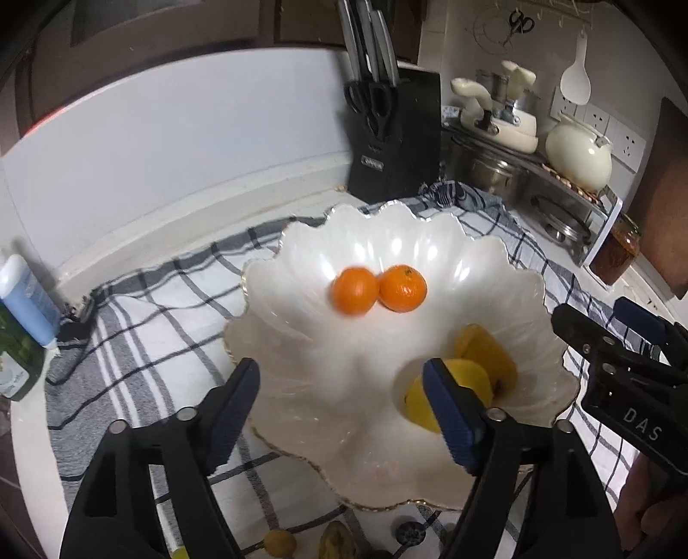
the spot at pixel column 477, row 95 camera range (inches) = 11
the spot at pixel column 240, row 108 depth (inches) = 10
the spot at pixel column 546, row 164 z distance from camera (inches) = 14
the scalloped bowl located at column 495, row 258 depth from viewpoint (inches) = 10
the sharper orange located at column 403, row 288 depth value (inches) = 9
